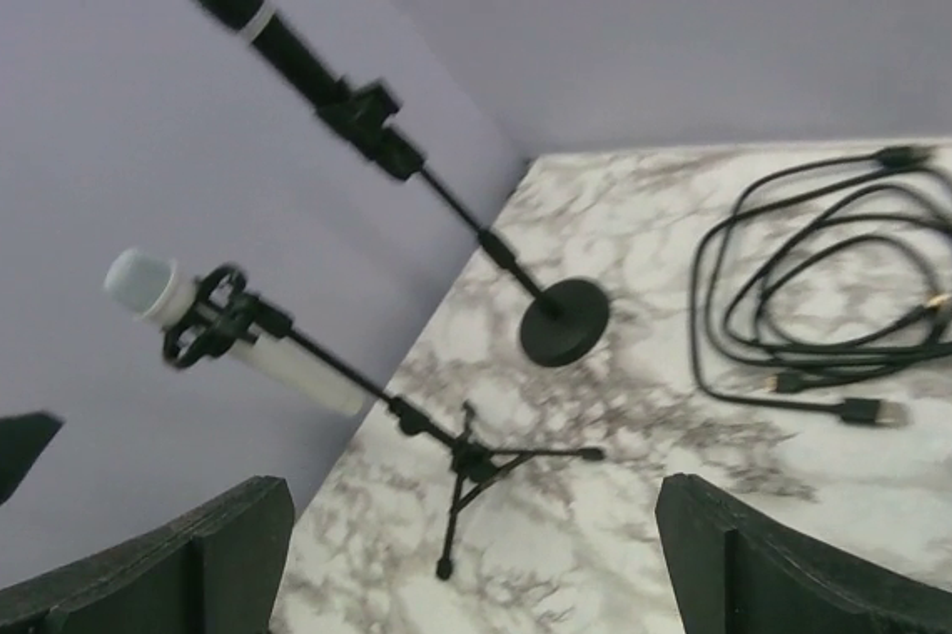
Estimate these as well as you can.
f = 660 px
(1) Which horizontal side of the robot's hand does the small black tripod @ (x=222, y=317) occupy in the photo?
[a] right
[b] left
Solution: [b]
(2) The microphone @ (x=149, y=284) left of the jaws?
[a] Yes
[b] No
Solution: [a]
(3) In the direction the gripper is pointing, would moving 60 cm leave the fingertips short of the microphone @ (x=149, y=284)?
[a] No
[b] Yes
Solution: [a]
